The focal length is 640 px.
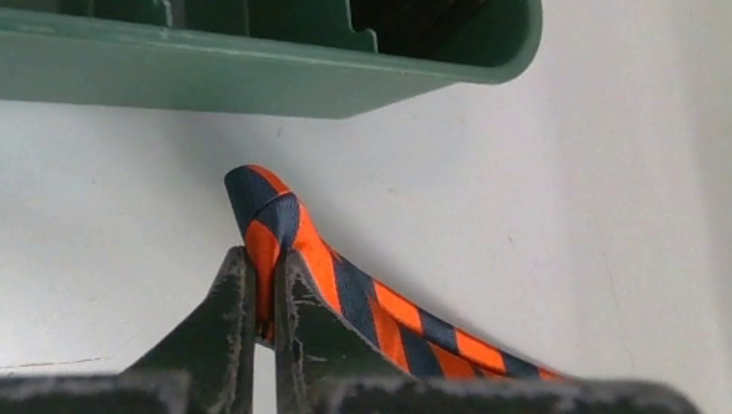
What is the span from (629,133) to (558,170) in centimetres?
6.9

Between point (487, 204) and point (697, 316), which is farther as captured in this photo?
point (697, 316)

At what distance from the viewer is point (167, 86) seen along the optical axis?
17.9cm

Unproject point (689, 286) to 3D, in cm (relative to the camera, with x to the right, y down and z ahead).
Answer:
(18.3, 4.5, 39.2)

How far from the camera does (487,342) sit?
0.29 metres

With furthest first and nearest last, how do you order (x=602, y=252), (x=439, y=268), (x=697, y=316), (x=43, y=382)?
(x=697, y=316) → (x=602, y=252) → (x=439, y=268) → (x=43, y=382)

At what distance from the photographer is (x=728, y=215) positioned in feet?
1.40

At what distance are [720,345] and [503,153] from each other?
0.635ft

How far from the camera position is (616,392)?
0.04 meters

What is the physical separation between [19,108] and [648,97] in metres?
0.35

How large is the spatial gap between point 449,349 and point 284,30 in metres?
0.15

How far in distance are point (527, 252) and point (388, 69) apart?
0.17 meters

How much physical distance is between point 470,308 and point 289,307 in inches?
7.78

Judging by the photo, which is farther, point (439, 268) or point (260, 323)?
point (439, 268)

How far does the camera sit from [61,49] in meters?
0.13

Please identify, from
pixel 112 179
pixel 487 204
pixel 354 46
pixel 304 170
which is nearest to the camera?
pixel 354 46

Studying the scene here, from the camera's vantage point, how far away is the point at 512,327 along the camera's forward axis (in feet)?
1.00

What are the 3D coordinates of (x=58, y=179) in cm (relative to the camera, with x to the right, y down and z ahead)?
(-10.0, -0.9, 19.4)

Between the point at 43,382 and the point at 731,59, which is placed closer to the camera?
the point at 43,382

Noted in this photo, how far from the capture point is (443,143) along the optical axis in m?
0.29

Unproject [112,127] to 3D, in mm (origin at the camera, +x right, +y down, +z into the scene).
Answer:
(-87, -27, 206)

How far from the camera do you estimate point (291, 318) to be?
0.10 metres

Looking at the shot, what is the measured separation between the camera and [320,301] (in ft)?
0.35
